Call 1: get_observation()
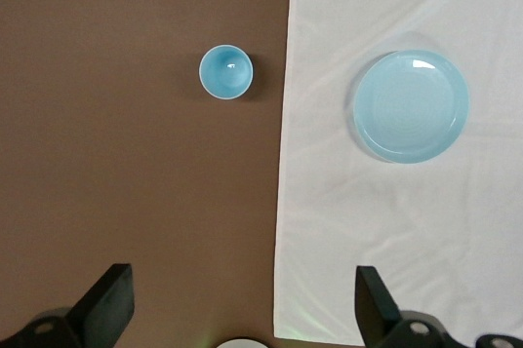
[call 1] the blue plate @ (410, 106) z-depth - 0.613 metres.
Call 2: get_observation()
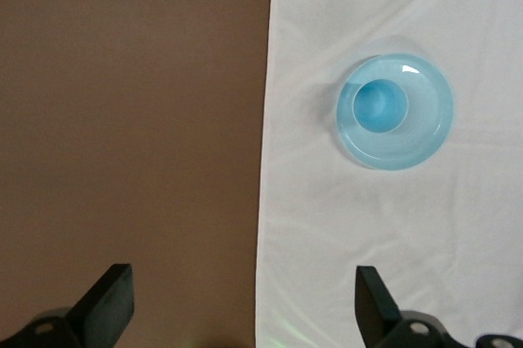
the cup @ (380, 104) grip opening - 0.083 metres.
